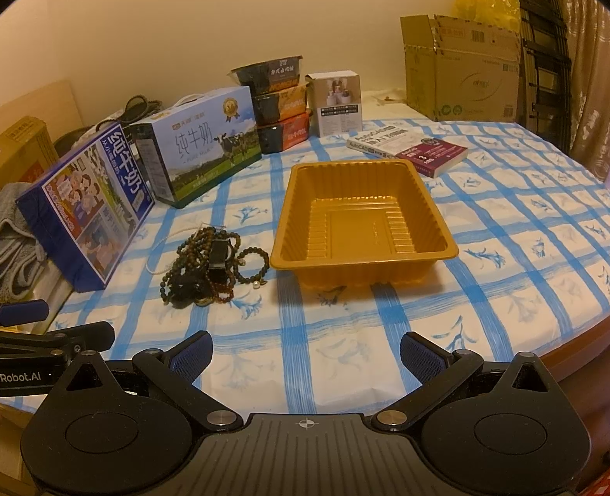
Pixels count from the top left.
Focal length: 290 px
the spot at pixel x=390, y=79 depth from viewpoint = 48.0 in.
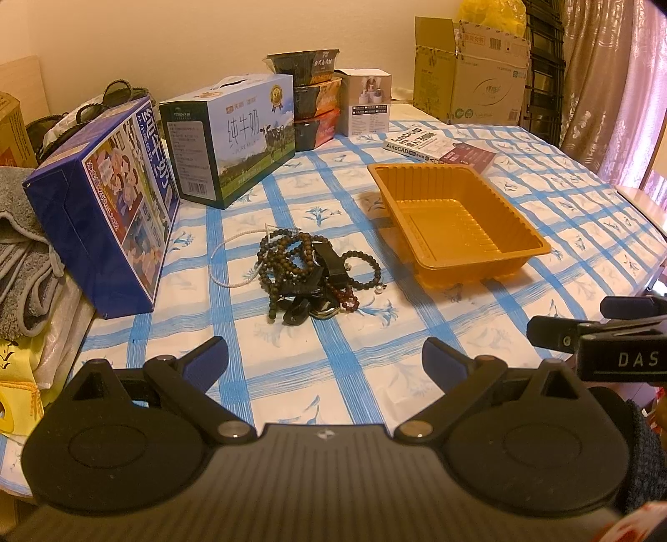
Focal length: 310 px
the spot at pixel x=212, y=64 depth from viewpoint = 40.4 in.
